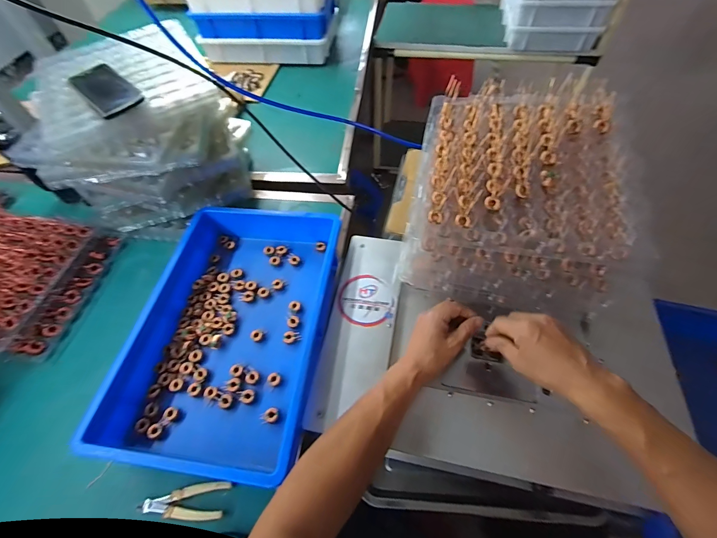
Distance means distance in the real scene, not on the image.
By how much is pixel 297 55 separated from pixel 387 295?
0.938m

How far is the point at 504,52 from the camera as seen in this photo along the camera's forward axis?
3.707 ft

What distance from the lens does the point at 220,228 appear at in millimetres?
668

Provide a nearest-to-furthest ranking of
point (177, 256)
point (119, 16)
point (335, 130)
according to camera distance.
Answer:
point (177, 256) < point (335, 130) < point (119, 16)

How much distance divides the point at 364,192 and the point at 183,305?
126.7 cm

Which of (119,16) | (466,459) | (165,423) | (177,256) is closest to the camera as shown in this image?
(466,459)

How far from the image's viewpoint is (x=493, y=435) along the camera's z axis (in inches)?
17.50

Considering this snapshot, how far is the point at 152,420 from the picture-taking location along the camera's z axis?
496 millimetres

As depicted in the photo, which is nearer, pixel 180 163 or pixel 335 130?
pixel 180 163

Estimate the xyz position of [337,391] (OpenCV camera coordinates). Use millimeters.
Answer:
(-32, 178, 483)

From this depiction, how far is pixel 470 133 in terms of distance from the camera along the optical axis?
513 mm

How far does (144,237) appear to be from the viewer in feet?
2.292

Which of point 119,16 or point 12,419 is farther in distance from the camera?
point 119,16

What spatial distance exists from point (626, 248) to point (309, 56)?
1.061 metres

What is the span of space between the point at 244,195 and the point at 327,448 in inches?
22.08

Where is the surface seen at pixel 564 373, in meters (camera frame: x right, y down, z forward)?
(0.220, 0.112, 0.358)

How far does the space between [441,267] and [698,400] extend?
577 millimetres

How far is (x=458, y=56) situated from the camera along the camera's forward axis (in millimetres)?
1206

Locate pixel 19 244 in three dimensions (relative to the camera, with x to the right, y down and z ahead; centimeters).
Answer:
(-67.0, -4.7, 64.4)

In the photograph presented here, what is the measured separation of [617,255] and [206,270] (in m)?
0.657

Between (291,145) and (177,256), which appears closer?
(177,256)

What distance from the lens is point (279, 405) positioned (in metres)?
0.505

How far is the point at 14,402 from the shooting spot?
535 mm
